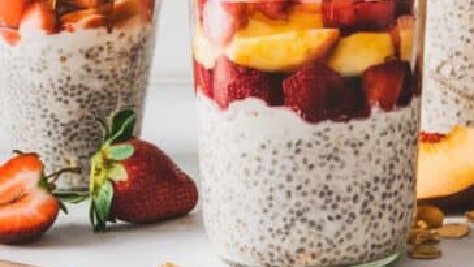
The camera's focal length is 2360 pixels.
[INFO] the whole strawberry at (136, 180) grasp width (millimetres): 38
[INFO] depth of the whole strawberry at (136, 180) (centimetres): 88.2
